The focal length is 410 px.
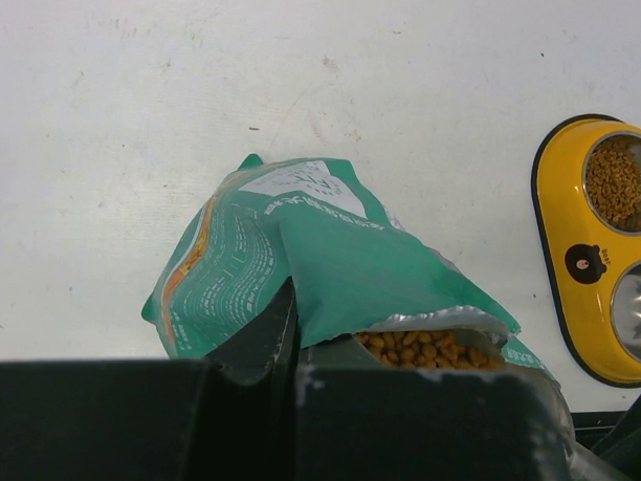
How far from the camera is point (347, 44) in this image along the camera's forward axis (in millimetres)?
525

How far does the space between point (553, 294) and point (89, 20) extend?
0.671m

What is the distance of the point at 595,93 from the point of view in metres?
0.585

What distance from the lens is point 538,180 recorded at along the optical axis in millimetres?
553

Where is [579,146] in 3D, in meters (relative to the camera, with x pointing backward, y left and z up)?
(-0.532, -0.338, 0.123)

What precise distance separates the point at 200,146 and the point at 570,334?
20.87 inches

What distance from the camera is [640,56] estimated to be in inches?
23.76

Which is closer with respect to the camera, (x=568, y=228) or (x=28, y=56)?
(x=28, y=56)

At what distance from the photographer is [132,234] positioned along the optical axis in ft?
1.517

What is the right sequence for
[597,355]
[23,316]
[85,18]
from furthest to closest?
[597,355] > [85,18] > [23,316]

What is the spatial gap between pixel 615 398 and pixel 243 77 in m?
0.648

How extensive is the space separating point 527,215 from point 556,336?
0.167 metres

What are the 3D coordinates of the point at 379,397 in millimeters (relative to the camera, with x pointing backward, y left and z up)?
(-31, -5, -12)

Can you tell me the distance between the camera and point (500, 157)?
0.552 metres

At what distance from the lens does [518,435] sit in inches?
1.17

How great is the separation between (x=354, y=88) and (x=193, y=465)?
53.4 centimetres

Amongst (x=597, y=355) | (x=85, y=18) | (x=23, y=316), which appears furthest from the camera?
(x=597, y=355)

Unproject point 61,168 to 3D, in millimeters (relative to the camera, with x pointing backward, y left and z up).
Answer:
(-454, 289, 81)

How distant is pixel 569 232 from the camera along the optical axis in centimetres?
52.9

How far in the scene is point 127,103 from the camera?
472mm

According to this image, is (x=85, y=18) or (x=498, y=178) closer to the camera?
(x=85, y=18)

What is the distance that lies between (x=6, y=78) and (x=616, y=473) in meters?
0.617

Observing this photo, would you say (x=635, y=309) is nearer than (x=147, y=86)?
No
